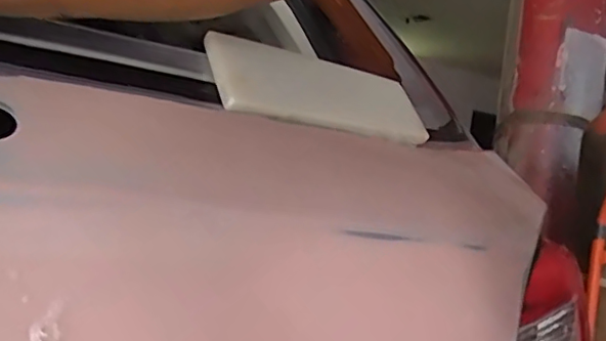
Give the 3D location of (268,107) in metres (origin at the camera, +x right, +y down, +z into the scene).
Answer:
(-0.024, -0.046, 0.427)

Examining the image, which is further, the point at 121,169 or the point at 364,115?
the point at 364,115

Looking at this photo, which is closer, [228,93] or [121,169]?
[121,169]

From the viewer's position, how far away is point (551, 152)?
193.6cm

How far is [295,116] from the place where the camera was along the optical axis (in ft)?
1.448

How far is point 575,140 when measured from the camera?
1915 millimetres

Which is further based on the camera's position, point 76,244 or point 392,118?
point 392,118

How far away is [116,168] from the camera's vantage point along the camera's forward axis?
306mm

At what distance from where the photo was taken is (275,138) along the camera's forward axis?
412 mm

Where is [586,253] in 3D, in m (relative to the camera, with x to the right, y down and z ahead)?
(0.762, 0.223, 1.575)

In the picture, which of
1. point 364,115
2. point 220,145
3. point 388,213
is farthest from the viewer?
point 364,115

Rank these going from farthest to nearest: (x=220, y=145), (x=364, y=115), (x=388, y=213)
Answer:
(x=364, y=115), (x=388, y=213), (x=220, y=145)

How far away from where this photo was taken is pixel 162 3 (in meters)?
0.365

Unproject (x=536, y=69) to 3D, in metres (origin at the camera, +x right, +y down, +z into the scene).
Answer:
(0.799, -0.346, 1.986)

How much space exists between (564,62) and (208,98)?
1.839m

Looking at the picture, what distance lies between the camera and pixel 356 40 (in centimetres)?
82.0

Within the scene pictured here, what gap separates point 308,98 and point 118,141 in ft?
0.597

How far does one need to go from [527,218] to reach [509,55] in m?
1.657

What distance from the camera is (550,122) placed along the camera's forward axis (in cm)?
194.8

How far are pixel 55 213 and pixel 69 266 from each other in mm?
25

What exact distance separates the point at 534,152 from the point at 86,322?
1.892 m

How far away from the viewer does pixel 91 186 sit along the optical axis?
0.291 metres
